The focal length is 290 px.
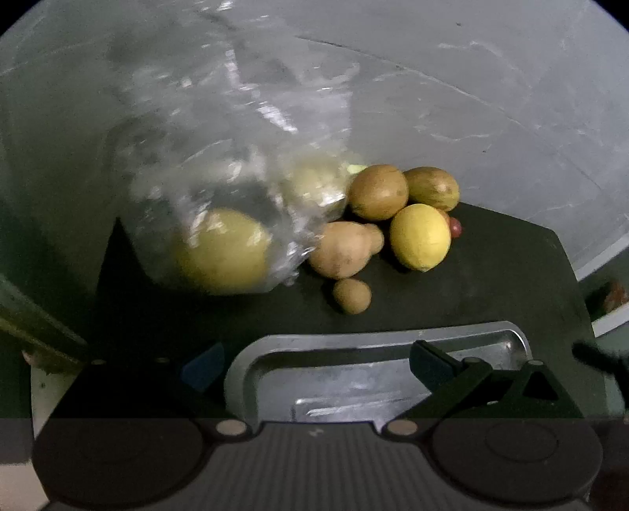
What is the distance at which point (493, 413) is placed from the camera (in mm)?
60

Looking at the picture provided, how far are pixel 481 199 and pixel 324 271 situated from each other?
294 mm

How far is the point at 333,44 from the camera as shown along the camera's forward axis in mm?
201

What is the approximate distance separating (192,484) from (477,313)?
0.29 meters

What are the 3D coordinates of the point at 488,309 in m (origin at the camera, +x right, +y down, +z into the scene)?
(0.173, 0.034, 0.271)

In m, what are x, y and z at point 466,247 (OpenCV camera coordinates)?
(0.162, -0.033, 0.303)

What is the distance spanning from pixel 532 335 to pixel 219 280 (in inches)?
13.11

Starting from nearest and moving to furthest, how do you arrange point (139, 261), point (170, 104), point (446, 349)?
point (170, 104), point (139, 261), point (446, 349)

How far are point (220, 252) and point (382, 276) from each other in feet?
0.45

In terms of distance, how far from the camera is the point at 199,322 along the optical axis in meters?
0.19

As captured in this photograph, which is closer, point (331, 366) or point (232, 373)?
point (232, 373)

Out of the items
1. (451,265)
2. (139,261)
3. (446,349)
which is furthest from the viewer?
(451,265)

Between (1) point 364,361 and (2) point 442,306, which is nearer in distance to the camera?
(1) point 364,361

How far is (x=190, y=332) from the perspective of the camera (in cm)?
18.4

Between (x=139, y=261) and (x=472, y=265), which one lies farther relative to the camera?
(x=472, y=265)

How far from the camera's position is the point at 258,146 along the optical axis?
18.1 cm

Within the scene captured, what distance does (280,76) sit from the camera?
0.16 m

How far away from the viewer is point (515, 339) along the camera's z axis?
253mm

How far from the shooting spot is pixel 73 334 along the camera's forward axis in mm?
154

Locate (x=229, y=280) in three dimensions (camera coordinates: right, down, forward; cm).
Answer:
(-5.7, 0.2, 17.9)

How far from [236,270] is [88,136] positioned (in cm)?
24.4

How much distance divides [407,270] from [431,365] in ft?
0.49

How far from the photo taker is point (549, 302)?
31.4cm
